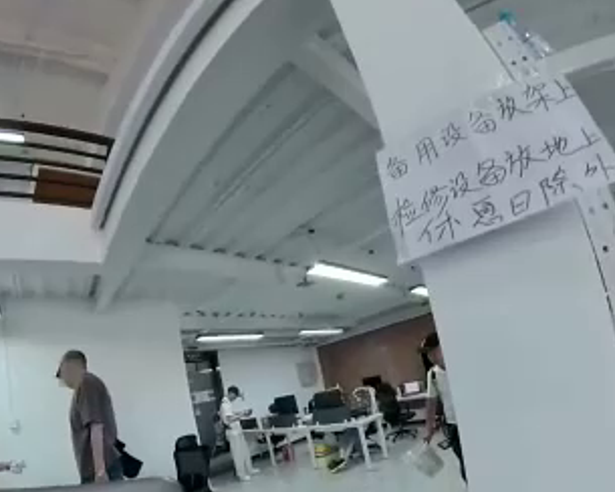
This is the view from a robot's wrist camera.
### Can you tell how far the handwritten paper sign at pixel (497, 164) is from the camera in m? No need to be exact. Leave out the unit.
0.34

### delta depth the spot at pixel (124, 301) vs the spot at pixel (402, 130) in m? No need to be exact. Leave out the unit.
2.89

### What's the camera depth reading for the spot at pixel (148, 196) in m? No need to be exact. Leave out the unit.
1.73

